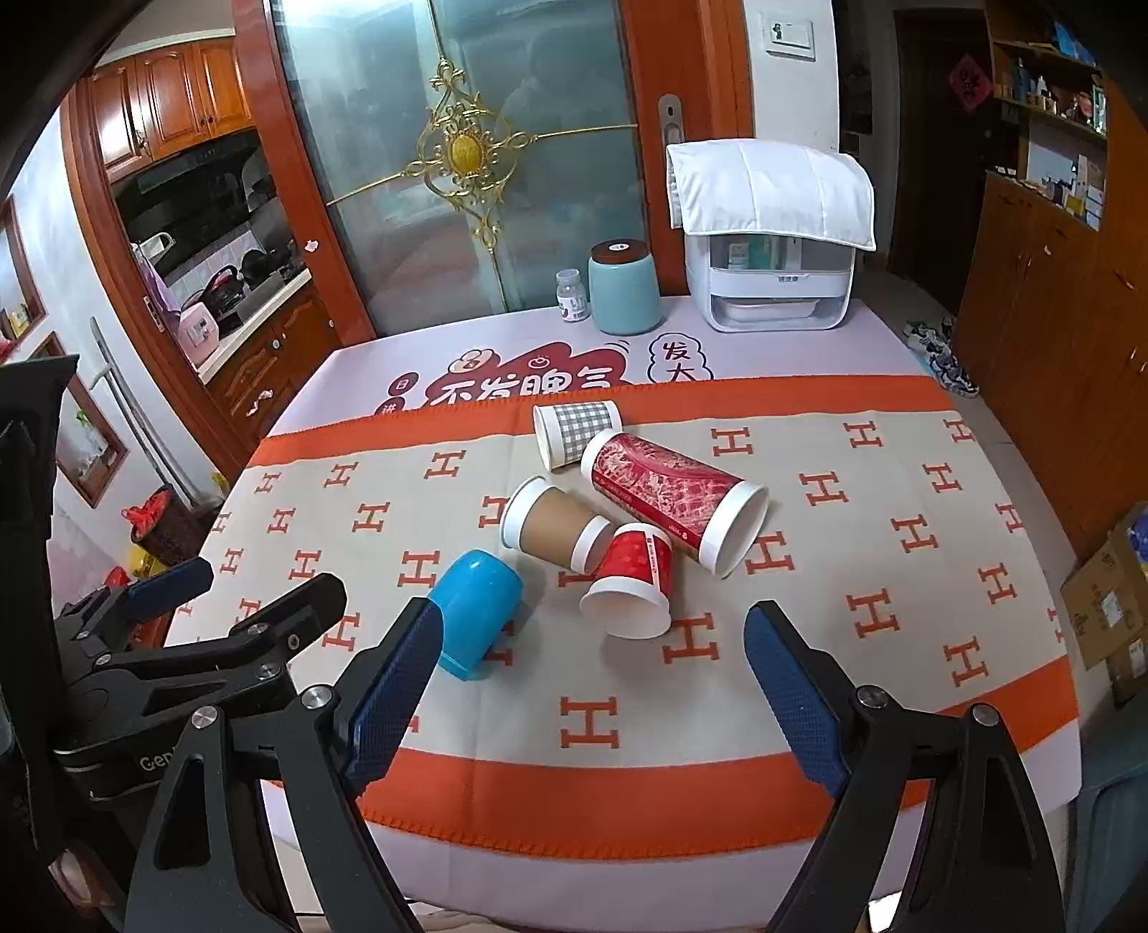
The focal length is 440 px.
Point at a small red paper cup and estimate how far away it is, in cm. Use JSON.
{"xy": [628, 597], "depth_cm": 34.0}
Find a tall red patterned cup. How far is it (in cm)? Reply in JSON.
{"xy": [711, 509], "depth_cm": 34.8}
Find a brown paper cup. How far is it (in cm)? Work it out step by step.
Position in the image: (547, 522)
Edges: (544, 560), (568, 495)
Apparent size = sqrt((568 - 544)^2 + (560 - 495)^2) = 69 px
Actual size: about 6.2 cm
Depth = focal length * actual size / apparent size = 440 * 6.2 / 69 = 39.5 cm
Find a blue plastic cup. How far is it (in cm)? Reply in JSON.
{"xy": [476, 597], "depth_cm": 35.4}
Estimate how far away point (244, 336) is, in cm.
122.0
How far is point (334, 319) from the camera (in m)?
0.815
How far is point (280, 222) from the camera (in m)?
1.613
